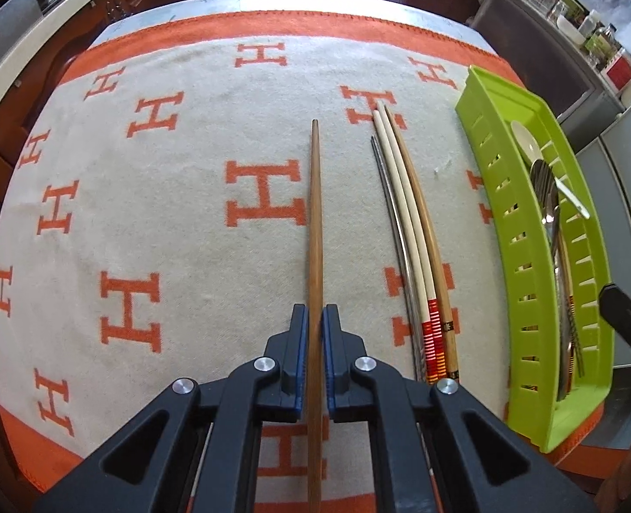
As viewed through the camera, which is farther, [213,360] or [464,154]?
[464,154]

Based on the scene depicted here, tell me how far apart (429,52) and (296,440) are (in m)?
0.38

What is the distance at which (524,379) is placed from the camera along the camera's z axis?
0.406 feet

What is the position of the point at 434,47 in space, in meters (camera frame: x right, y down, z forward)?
(0.148, -0.253, 0.229)

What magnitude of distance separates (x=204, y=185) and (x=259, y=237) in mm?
50

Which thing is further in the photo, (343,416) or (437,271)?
(437,271)

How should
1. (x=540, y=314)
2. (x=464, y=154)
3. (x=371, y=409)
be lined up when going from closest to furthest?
1. (x=371, y=409)
2. (x=540, y=314)
3. (x=464, y=154)

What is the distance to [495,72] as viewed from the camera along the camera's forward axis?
0.24 meters

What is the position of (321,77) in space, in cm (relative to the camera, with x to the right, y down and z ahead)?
(0.5, -14.8, 18.6)

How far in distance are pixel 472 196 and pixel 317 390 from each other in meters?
0.17

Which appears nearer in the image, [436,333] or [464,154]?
[436,333]

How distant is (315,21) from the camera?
0.21 meters

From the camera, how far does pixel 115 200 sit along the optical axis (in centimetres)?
14.1

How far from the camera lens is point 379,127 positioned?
6.76 inches

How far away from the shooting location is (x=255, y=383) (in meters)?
0.07

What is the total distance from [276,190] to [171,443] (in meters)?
0.14

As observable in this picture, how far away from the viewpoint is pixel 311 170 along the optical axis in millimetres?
159

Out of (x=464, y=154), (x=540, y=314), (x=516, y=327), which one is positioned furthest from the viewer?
(x=464, y=154)

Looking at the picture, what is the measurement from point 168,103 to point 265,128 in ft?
0.30

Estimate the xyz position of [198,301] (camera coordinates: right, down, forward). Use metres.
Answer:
(-0.063, 0.025, 0.134)

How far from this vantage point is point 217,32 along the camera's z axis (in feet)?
0.64

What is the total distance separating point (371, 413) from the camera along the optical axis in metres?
0.07

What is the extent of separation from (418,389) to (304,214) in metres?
0.11
